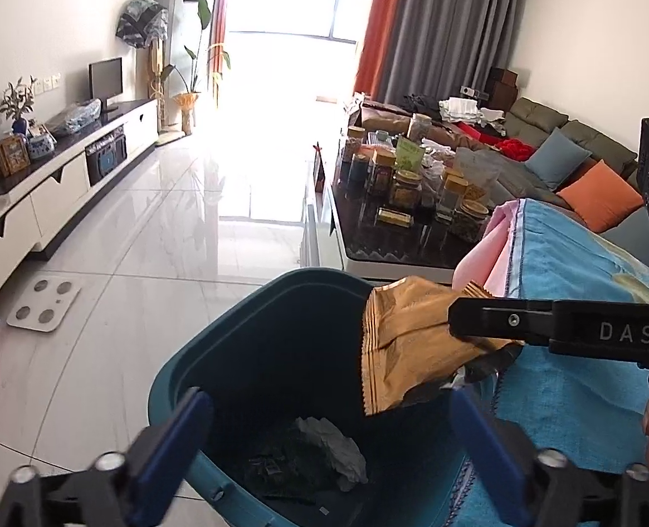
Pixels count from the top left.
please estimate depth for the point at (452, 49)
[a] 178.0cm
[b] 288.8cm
b
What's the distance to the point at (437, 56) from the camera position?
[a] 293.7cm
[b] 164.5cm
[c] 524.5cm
a
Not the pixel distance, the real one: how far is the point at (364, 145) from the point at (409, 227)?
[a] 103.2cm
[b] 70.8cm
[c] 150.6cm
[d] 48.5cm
d
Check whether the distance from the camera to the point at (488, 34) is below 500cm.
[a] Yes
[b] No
a
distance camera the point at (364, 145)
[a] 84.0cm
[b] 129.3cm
b
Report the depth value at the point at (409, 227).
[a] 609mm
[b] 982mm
b
